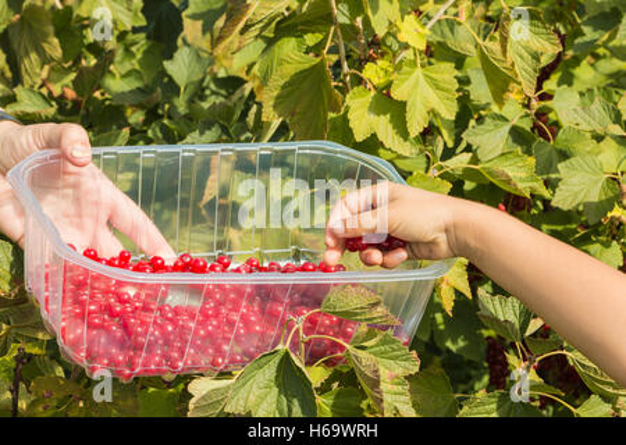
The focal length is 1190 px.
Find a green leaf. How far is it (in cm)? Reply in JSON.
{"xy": [273, 388], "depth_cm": 68.4}
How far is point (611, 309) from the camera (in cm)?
65.9
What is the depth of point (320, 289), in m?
0.692
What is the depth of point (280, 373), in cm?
68.2
